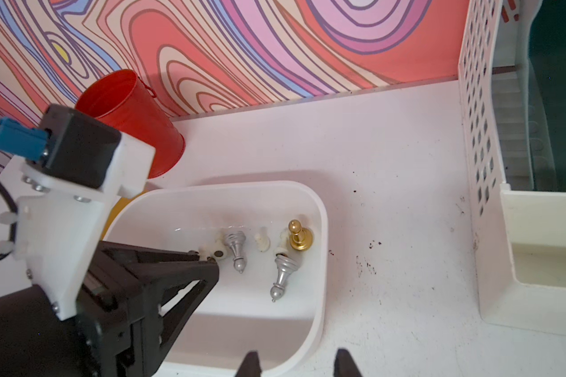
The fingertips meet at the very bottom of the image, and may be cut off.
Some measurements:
How far is it, along the gripper's heading, from the fingertips to the red cup near (127, 114) (mm)? About 327 millimeters.
In the tool frame, what's the up-or-down component of the offset to the red cup near (127, 114) from the tool axis (mm)? Jog 1 millimeter up.
How far should the hand move laterally to line up with the red cup near (127, 114) (mm)? About 225 millimeters to the left, I think.
